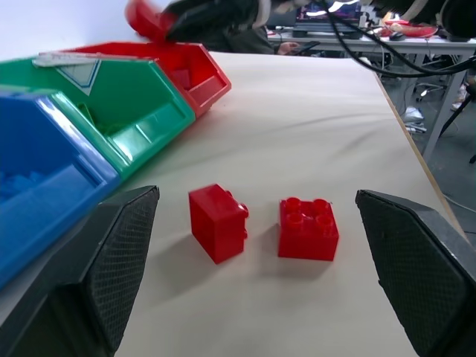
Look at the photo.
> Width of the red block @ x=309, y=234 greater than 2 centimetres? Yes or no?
yes
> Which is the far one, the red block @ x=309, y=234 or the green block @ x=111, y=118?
green block
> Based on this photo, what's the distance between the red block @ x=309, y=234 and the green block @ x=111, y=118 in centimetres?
24.3
